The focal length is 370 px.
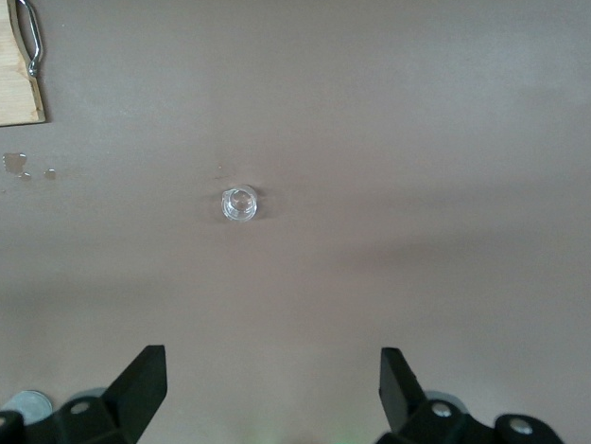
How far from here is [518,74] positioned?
0.549 meters

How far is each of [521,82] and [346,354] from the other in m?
0.527

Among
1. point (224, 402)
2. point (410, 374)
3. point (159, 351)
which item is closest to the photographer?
point (410, 374)

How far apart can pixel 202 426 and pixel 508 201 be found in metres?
0.671

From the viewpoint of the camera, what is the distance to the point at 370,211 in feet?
1.937

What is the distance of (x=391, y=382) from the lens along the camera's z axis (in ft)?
0.437

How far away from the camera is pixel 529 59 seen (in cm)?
54.4

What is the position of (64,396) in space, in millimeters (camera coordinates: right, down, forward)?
(-409, 308, 647)

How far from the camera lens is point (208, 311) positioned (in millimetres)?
620

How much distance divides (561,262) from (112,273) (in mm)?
764

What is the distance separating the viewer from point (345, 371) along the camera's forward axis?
65.9cm

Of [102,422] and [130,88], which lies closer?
[102,422]

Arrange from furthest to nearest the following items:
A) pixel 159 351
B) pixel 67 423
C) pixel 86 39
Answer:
pixel 86 39
pixel 159 351
pixel 67 423

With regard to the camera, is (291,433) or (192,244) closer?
(192,244)

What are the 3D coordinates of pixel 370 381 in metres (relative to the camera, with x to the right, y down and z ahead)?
(0.137, 0.293, 0.667)

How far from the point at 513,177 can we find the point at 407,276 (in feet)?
0.777

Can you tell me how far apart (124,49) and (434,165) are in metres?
0.492

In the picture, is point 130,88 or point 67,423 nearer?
point 67,423

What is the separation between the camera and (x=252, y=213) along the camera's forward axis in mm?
576

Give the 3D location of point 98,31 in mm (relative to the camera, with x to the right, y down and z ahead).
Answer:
(-276, -266, 512)

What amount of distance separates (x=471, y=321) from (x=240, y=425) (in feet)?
1.520

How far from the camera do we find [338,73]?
1.766ft

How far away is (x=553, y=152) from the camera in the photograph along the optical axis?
580mm
